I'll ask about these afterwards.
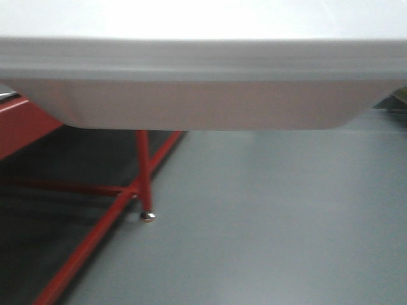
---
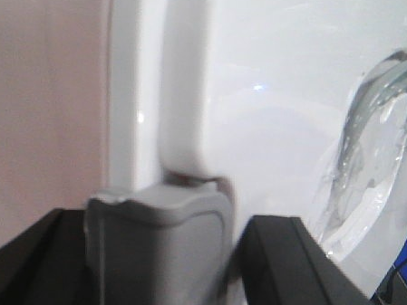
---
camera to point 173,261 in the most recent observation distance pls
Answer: About 9.1 cm from the camera.
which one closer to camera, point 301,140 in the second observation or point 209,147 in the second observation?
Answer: It's point 209,147 in the second observation.
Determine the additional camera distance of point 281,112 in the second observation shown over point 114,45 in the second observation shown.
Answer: Roughly 3.1 cm farther from the camera.
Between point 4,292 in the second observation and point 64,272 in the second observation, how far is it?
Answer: 1.5 cm or so.
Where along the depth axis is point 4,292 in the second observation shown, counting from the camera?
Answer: Maybe 7.3 cm.
